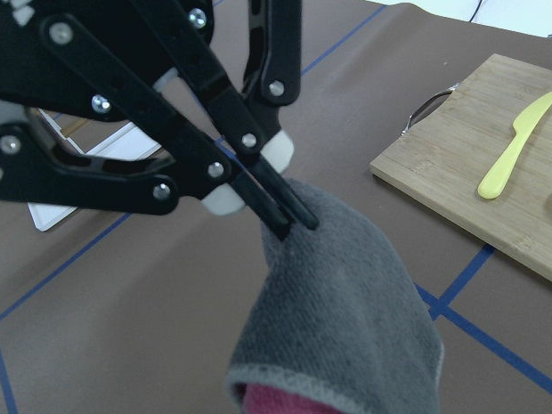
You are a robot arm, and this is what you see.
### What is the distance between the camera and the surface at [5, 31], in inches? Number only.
4.4

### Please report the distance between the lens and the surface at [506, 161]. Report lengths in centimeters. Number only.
43.0

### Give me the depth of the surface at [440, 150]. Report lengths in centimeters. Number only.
47.4

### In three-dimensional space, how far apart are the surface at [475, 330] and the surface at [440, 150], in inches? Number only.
8.2

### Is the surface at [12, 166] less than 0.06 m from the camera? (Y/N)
N

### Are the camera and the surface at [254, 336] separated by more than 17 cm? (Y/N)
N

